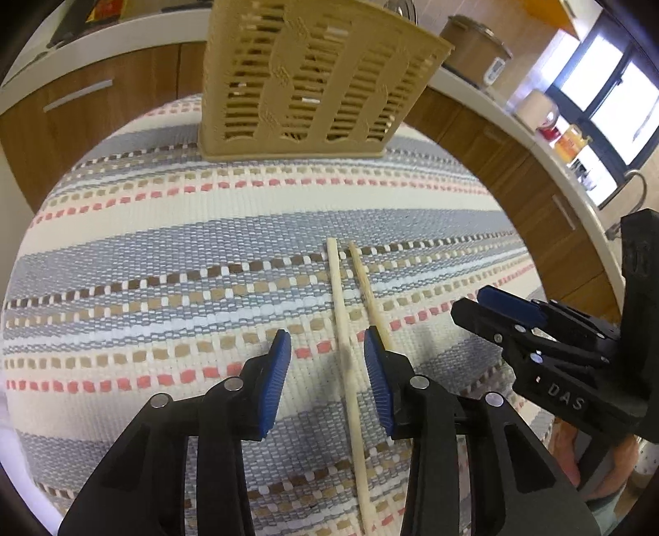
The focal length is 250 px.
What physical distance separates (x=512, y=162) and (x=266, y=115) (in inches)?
37.75

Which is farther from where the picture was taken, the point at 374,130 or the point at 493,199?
the point at 493,199

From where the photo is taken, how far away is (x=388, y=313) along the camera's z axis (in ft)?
0.537

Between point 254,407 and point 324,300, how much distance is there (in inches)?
3.70

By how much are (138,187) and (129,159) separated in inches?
1.66

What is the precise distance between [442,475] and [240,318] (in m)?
0.120

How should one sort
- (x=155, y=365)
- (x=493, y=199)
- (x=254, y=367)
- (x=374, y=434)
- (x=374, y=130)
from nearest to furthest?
(x=254, y=367) → (x=155, y=365) → (x=374, y=434) → (x=374, y=130) → (x=493, y=199)

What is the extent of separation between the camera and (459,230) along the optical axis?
0.237 meters

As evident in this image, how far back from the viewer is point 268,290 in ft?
0.473

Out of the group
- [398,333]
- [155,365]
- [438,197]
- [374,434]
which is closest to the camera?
[155,365]

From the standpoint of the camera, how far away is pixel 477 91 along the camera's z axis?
15.26 inches

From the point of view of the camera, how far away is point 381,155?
0.243 m

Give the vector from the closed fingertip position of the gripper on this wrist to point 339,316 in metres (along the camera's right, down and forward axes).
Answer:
(0.006, -0.009, 0.018)

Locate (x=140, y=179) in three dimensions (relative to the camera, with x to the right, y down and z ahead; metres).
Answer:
(-0.145, -0.072, 0.145)

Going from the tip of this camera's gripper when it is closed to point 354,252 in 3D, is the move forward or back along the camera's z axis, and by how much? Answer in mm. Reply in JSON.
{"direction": "forward", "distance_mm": 42}

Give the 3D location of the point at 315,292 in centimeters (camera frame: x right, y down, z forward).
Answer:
(-0.8, 1.1, 15.3)

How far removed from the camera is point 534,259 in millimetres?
732

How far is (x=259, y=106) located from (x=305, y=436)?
209 mm

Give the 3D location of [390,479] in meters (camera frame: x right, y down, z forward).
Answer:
(0.037, 0.124, 0.112)

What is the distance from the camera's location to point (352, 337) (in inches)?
5.82

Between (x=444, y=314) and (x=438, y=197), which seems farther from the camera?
(x=438, y=197)

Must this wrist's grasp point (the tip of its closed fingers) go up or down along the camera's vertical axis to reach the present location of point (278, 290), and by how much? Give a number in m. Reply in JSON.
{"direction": "up", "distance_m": 0.025}

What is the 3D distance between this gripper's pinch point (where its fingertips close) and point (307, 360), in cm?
1.7

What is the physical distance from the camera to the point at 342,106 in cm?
16.8

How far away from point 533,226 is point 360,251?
0.927m

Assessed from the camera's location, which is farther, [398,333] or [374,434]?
[398,333]

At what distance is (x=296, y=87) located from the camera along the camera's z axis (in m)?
0.140
